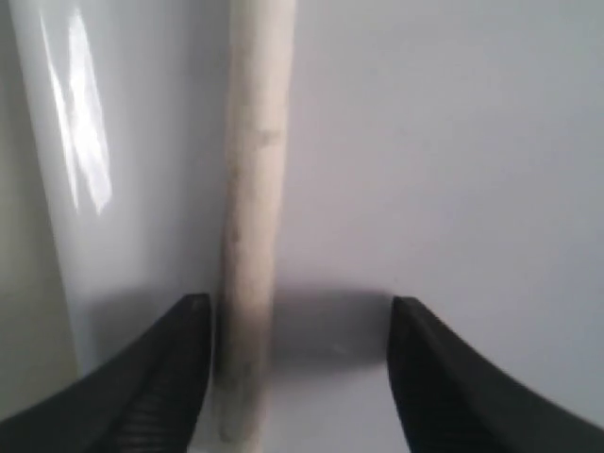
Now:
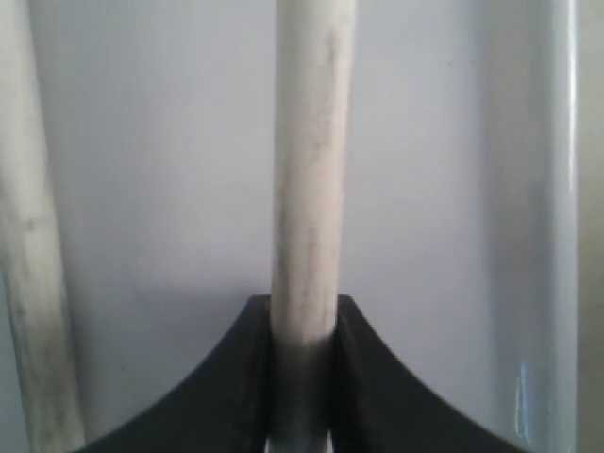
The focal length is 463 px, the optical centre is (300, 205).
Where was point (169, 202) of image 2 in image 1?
[402, 135]
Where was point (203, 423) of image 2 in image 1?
on the gripper
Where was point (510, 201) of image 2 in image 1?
out of view
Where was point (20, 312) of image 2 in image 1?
[235, 243]
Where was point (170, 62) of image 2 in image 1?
out of view
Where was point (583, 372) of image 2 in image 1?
out of view
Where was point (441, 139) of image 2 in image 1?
out of view
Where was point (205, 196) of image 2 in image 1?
[444, 131]
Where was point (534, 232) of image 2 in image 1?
out of view
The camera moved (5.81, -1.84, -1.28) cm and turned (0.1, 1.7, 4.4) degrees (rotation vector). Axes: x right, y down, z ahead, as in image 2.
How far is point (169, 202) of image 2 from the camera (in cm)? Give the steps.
Match in image 1: (402, 135)
Lens distortion: small
Without the rotation = (402, 135) rotated by (-0.1, -1.7, -4.4) degrees = (382, 129)
Disparity in x = 382 - 169 = 213 px
Pixels from centre = 382 - 300 = 82 px
Depth = (focal length × move right - pixels from centre × move ahead) / disparity = (463 × 5.81 - 82 × (-1.28)) / 213 = (2690.03 - (-104.96)) / 213 = 2794.99 / 213 = 13.1 cm
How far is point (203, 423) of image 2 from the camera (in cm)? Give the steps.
Match in image 1: it moves with the camera, so can't triangulate
Estimated depth ≈ 6.4 cm
